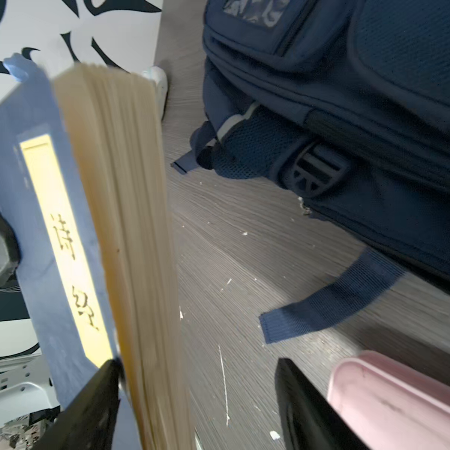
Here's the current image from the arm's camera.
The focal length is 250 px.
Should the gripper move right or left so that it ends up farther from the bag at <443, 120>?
left
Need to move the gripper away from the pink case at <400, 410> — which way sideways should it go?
left
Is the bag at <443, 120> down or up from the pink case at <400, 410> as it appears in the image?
up
